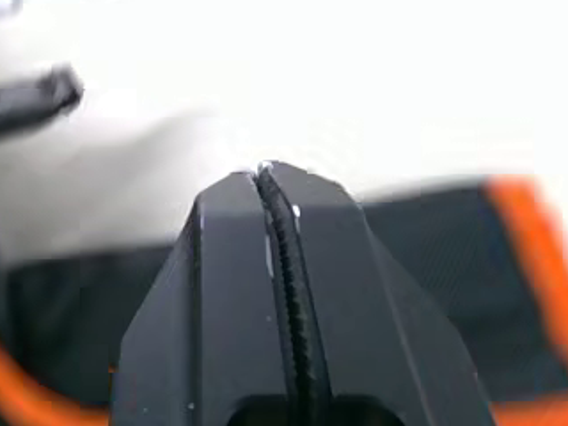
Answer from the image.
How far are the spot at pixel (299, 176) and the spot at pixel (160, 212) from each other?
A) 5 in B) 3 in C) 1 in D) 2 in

A)

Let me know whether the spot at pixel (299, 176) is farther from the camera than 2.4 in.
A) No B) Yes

B)

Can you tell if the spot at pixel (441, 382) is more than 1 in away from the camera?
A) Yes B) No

A)

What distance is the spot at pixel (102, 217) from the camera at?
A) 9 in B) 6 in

A)

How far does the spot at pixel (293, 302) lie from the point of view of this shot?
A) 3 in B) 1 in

A)

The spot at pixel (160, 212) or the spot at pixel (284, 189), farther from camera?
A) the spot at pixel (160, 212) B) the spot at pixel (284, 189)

A)

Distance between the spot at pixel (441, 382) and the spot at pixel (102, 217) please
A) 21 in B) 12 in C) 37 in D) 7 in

D)

